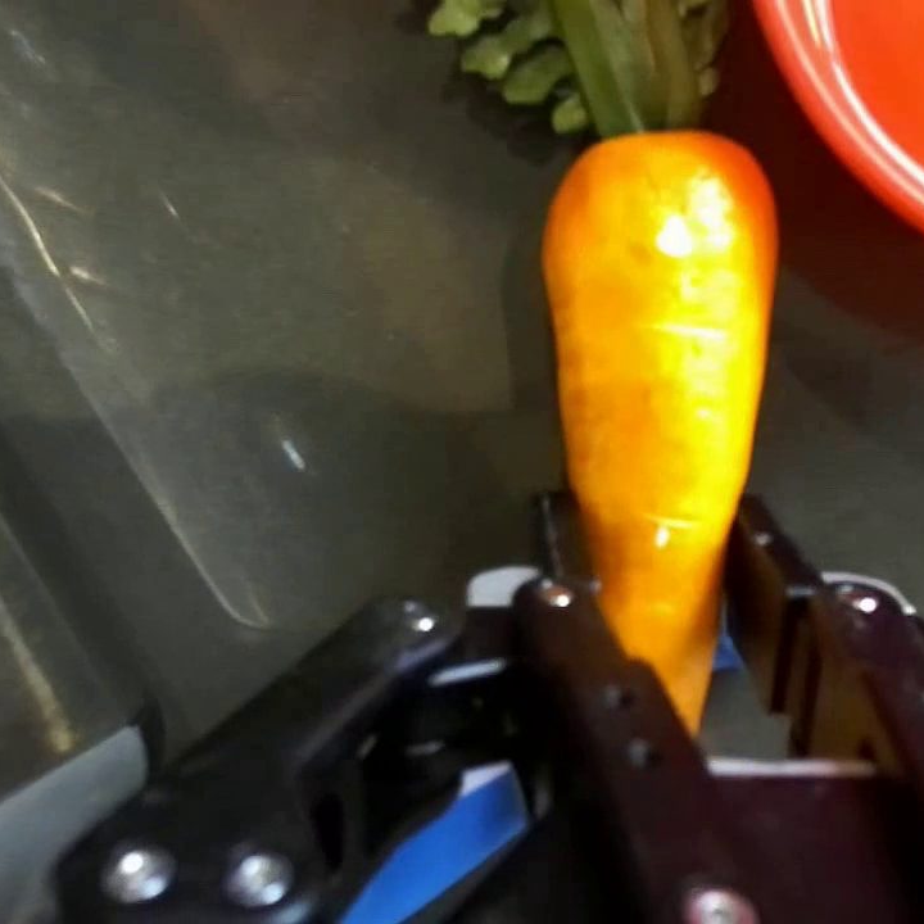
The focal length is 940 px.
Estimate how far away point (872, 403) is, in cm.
18.5
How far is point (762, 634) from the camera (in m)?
0.150
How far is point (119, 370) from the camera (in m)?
0.214
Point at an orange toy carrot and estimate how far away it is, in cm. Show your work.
Position in the image: (666, 308)
Endpoints: (562, 420), (753, 439)
Apparent size = √((753 − 562)² + (439 − 420)²) = 192 px
True size ≈ 3.2 cm
Depth = focal length × true size ÷ apparent size = 940 × 3.2 ÷ 192 = 15.7 cm
